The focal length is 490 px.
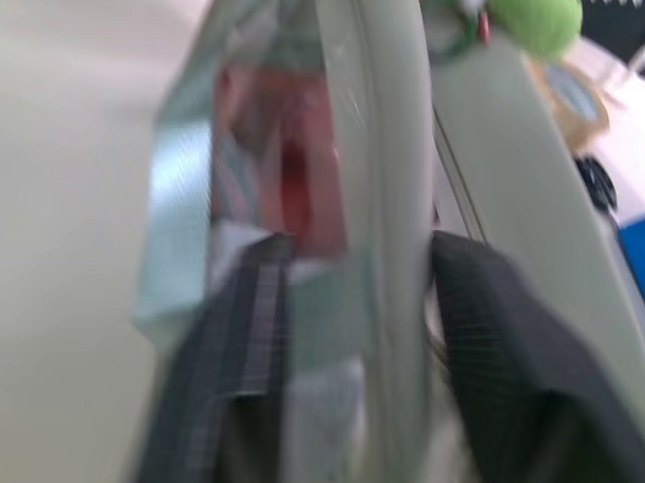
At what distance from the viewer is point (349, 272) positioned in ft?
0.29

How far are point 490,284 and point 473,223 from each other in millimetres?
70

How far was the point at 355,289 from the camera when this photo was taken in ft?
0.28

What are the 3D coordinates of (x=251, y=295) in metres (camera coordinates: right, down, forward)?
(-0.011, 0.008, 0.073)

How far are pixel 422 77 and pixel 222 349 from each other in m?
0.07

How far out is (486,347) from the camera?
0.223 feet

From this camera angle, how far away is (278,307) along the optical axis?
72 millimetres

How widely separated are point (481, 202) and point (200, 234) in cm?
7.9

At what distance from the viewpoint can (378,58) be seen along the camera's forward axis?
0.10 meters

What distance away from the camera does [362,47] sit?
0.10 metres

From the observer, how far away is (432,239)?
0.09m

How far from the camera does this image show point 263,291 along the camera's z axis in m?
0.07

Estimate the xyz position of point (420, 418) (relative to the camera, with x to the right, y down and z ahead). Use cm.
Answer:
(1.6, 2.9, 8.1)

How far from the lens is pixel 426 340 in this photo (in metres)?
0.08

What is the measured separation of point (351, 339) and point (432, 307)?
1.6 centimetres

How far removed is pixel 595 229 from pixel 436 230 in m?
0.06

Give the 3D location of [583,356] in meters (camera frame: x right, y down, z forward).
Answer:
(0.034, 0.015, 0.064)

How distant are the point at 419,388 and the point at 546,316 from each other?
0.02 meters
